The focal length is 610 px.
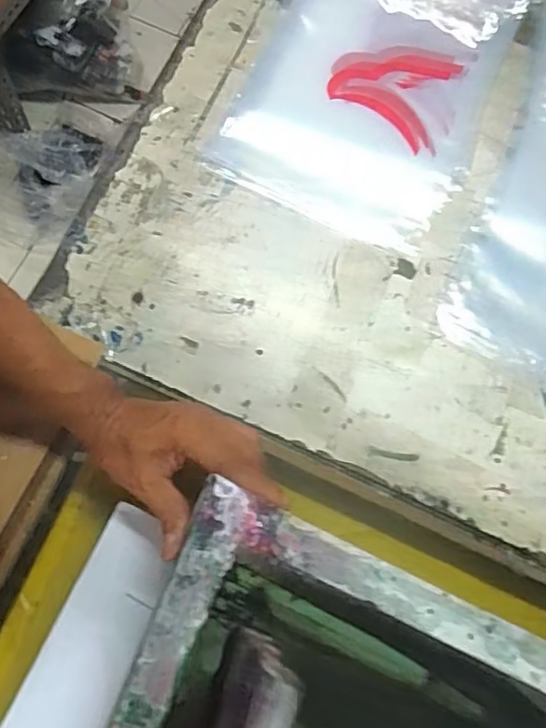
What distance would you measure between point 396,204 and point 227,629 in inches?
14.98

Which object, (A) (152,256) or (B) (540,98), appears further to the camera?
(B) (540,98)

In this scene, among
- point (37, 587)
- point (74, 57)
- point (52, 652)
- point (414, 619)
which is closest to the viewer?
point (414, 619)

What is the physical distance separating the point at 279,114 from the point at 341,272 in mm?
175

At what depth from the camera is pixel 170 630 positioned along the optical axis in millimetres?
398

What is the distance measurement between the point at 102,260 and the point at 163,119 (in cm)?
15.8

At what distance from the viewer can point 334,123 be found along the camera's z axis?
57.9cm

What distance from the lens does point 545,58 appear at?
2.025 feet

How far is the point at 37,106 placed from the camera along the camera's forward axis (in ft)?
4.365

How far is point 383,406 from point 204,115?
1.063 ft

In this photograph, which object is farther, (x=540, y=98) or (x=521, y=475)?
(x=540, y=98)

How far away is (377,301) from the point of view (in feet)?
1.830

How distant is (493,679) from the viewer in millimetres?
474

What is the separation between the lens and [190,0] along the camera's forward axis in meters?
1.440

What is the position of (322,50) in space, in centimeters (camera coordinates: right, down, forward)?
(5.2, -32.3, 58.1)

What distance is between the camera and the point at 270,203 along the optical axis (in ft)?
1.839

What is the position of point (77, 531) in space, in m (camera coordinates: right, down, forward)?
(-0.168, 0.137, 0.537)

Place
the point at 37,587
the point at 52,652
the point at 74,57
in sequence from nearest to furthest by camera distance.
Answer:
the point at 52,652 < the point at 37,587 < the point at 74,57

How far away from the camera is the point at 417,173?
0.577 m

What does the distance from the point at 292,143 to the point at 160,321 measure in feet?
0.722

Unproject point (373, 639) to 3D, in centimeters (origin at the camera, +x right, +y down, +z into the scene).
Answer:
(6.6, 18.1, 46.3)

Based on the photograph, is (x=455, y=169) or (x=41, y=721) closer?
(x=41, y=721)

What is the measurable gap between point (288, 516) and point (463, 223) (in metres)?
0.328
